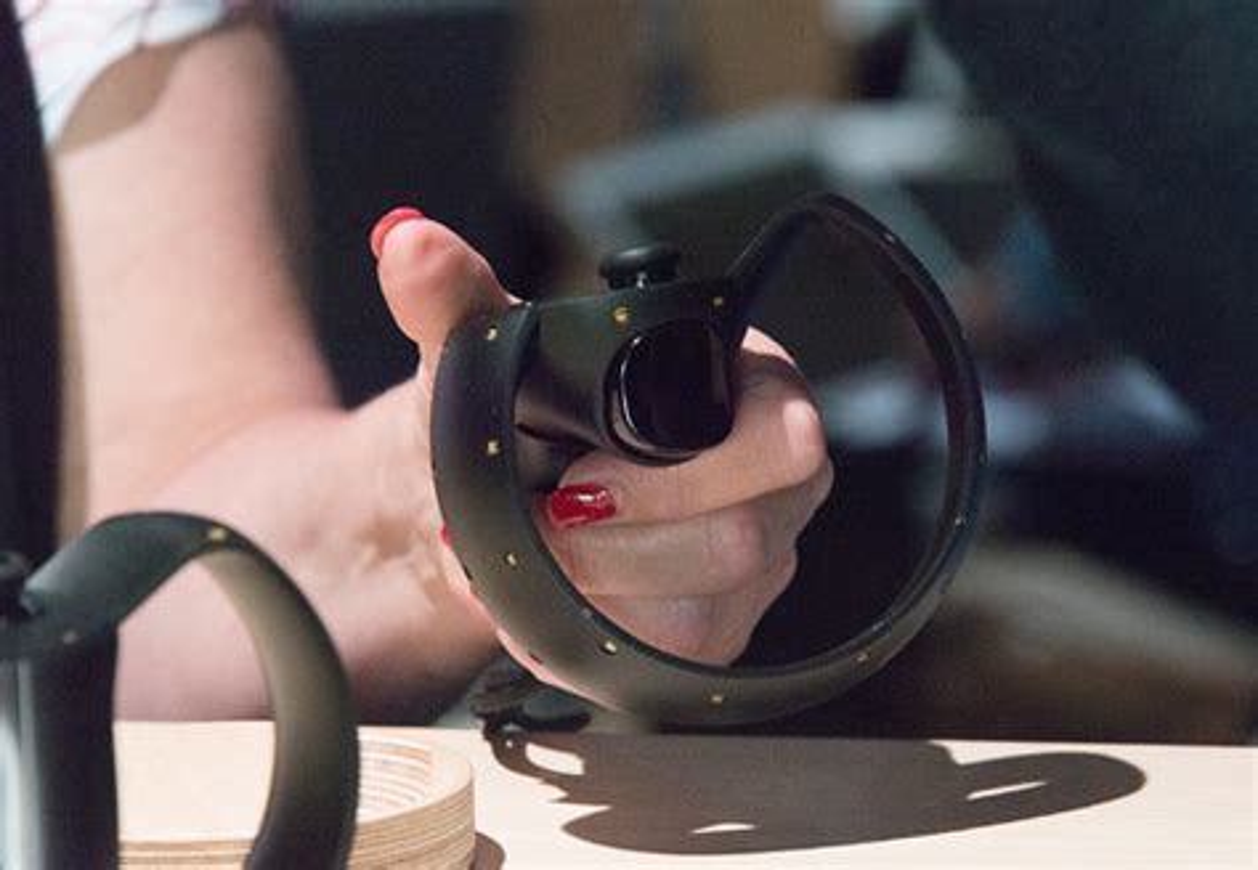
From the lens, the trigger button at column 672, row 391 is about 0.590 meters away.
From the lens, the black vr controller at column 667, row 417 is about 0.591 meters away.
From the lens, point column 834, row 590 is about 0.780 meters away.
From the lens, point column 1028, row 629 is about 0.783 meters away.
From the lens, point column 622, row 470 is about 0.609 meters away.
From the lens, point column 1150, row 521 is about 0.773 meters away.
